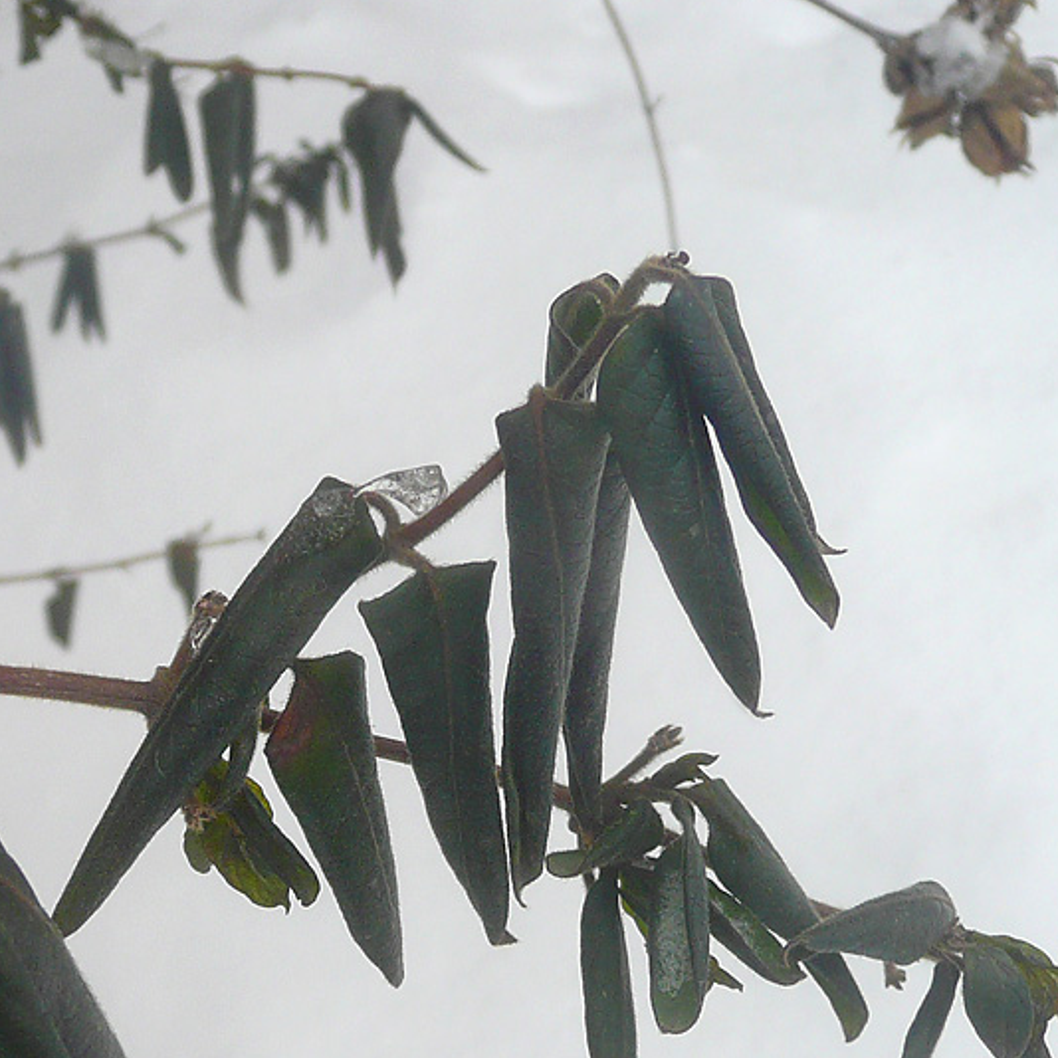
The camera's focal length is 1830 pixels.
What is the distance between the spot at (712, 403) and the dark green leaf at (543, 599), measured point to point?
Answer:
The straight-line distance between the spot at (712, 403) and the dark green leaf at (543, 599) is 2.3 cm.
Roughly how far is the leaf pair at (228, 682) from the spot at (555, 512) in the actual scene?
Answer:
Measured point to point, the leaf pair at (228, 682) and the spot at (555, 512) are 3.3 cm apart.
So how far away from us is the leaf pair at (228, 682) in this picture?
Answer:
The leaf pair at (228, 682) appears at a camera distance of 16.6 cm.
